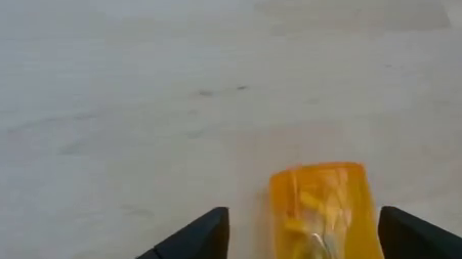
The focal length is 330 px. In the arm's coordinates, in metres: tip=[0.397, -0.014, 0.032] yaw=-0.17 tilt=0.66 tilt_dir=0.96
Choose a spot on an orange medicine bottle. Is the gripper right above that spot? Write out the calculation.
Orange medicine bottle: pixel (326, 251)
Spot straight below the gripper: (303, 224)
Offset right in the picture ≈ 0.003 m
Offset up in the picture ≈ -0.009 m
Picture right, in the arm's axes = (cos(yaw), sin(yaw)) = (cos(-0.17), sin(-0.17)) = (0.986, -0.169)
Picture up, in the arm's axes = (-sin(yaw), cos(yaw)) = (0.169, 0.986)
Move = offset right * picture right + offset up * picture up = 0.003 * (0.986, -0.169) + (-0.009) * (0.169, 0.986) = (0.001, -0.009) m
Goal = tip + move = (0.397, -0.014) + (0.001, -0.009) = (0.398, -0.023) m
Length of the move = sqrt(0.001^2 + (-0.009)^2) = 0.009 m
Lined up (within 0.02 m)? 0.009 < 0.02, so yes
